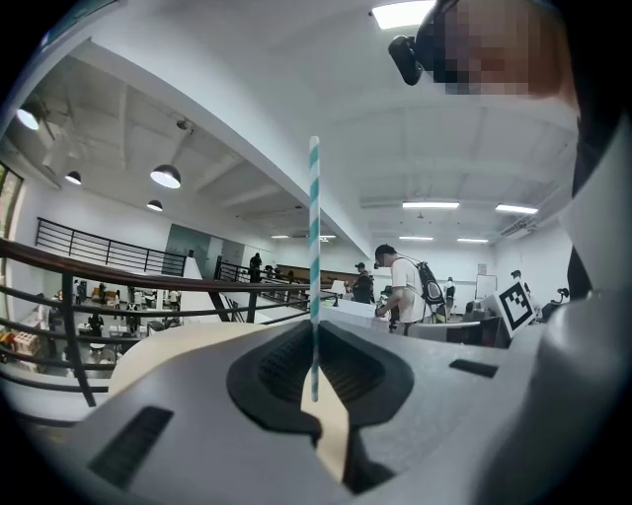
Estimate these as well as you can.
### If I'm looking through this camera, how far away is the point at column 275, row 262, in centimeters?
718.0

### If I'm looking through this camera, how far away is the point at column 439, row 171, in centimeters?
255.7

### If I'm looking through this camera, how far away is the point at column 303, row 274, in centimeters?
628.9

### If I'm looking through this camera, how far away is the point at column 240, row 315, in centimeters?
498.3

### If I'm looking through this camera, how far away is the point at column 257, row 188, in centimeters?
440.2

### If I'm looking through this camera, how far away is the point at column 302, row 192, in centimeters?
179.3

